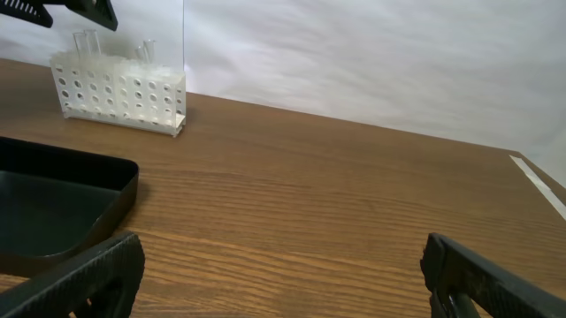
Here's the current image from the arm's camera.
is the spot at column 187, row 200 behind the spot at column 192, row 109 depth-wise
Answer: Nope
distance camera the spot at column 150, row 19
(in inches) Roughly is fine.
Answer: That's 21 inches.
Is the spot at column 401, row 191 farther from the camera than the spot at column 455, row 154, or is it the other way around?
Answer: That's the spot at column 455, row 154.
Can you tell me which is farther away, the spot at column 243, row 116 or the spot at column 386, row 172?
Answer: The spot at column 243, row 116 is farther.
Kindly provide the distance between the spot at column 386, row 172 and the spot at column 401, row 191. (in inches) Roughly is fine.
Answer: About 2 inches, straight-line.
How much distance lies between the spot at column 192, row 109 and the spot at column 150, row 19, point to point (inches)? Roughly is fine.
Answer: Roughly 7 inches.
